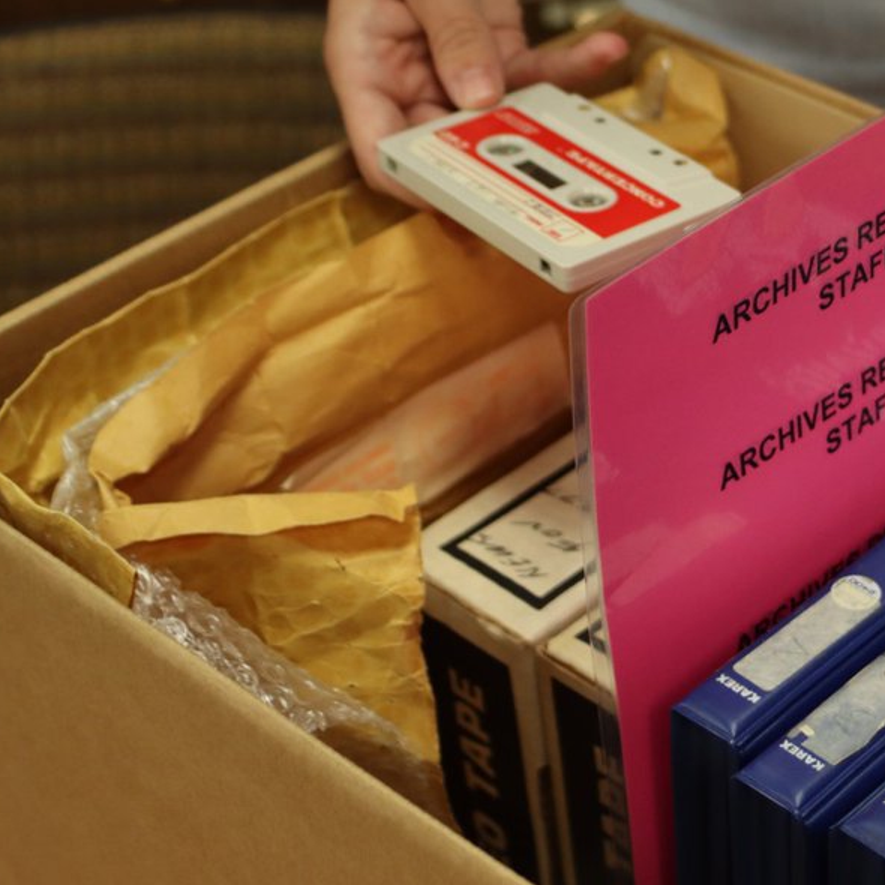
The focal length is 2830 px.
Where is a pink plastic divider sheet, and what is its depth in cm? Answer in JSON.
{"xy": [842, 368], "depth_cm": 77.0}
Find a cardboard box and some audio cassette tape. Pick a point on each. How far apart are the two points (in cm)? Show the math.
Cardboard box: pixel (503, 650), depth ≈ 81.4 cm
Audio cassette tape: pixel (554, 183), depth ≈ 86.1 cm
Gap across the image ≈ 13.9 cm
Depth gap = 86.1 − 81.4 = 4.7 cm
Straight-line distance = √(gap across the image² + depth gap²) = √(13.9² + 4.7²) = 14.7 cm
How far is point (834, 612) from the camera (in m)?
0.759
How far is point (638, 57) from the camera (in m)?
0.979
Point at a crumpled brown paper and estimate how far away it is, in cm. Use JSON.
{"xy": [249, 423], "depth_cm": 85.5}
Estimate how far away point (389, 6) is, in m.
0.964
